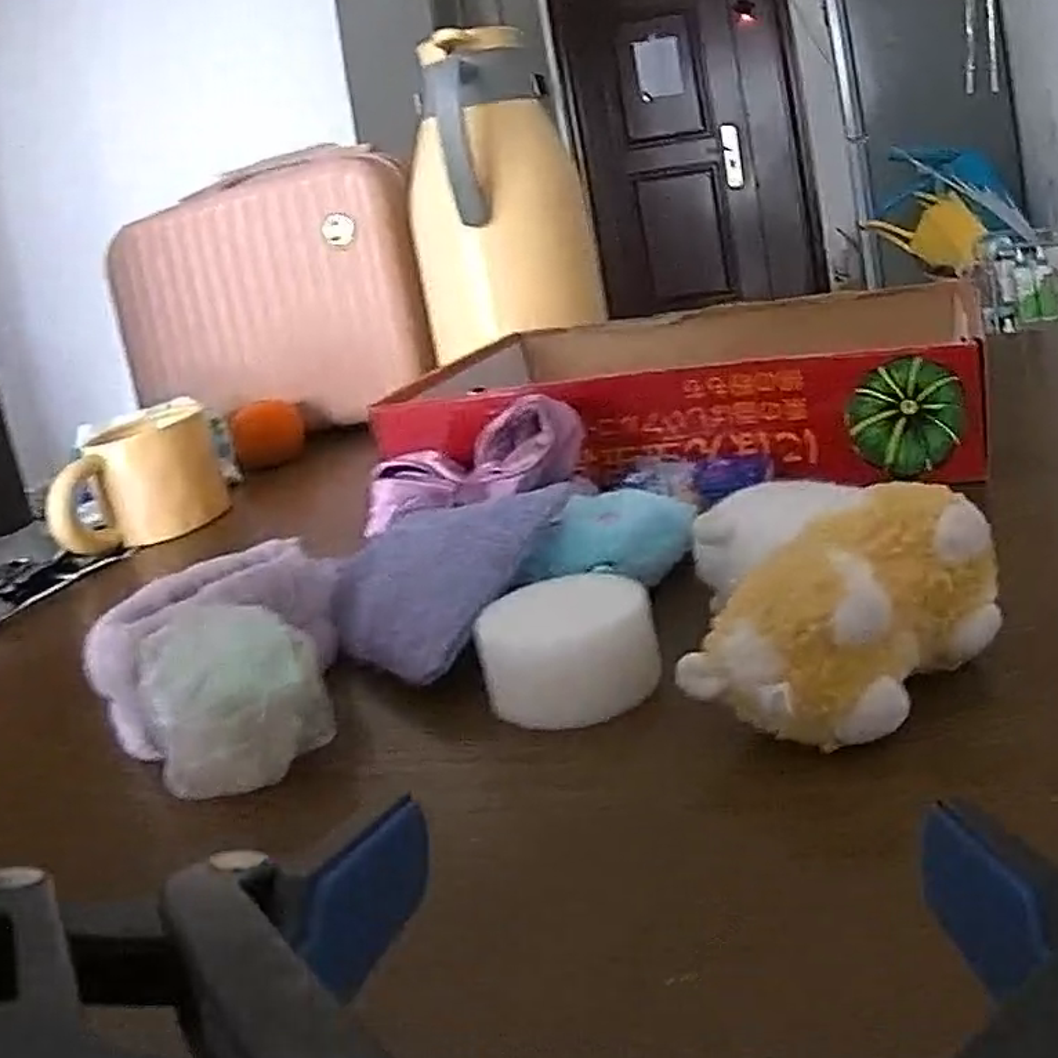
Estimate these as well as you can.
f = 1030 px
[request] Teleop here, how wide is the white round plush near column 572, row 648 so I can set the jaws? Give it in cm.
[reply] 5.8 centimeters
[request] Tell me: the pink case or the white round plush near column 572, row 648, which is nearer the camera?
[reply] the white round plush
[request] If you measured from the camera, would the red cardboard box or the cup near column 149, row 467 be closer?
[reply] the red cardboard box
